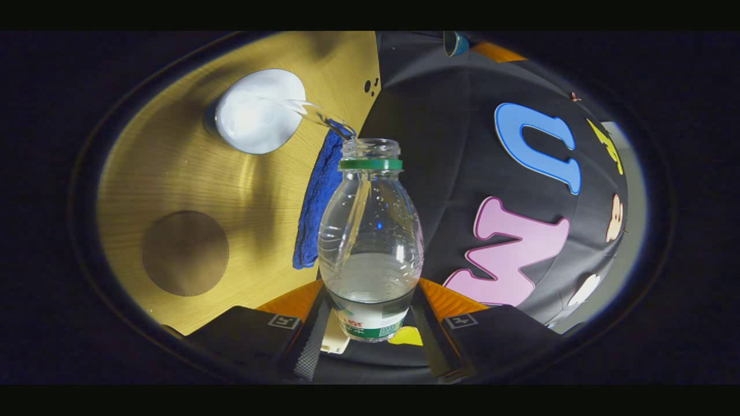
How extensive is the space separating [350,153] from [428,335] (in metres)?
0.13

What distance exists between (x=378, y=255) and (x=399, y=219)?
24 mm

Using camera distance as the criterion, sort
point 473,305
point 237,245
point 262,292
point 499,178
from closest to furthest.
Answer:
point 473,305, point 237,245, point 262,292, point 499,178

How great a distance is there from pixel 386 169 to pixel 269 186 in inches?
6.61

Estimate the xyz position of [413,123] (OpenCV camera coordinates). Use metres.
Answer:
(0.123, -0.323, 0.415)

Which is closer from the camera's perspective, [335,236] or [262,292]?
[335,236]

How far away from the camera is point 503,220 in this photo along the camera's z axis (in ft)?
1.11

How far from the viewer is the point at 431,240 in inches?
16.76

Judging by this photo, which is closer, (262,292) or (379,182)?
(379,182)

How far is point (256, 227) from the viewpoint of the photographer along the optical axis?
0.18 meters

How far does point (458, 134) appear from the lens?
0.37 m

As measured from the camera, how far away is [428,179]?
420 millimetres

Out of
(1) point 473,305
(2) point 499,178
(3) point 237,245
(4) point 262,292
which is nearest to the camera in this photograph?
(1) point 473,305

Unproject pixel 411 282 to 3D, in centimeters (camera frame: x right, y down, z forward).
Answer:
(2.6, 4.4, 10.4)

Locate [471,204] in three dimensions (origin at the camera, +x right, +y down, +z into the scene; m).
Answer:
(0.249, -0.050, 0.376)

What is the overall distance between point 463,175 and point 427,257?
0.26 meters

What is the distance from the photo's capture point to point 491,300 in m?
0.36

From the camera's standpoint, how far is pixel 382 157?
0.09 metres

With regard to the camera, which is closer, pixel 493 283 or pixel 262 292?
pixel 262 292

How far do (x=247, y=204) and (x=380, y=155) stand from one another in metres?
0.16

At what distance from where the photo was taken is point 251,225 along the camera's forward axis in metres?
0.17

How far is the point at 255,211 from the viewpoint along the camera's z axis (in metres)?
0.17

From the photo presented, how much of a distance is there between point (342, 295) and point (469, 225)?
15.15 inches
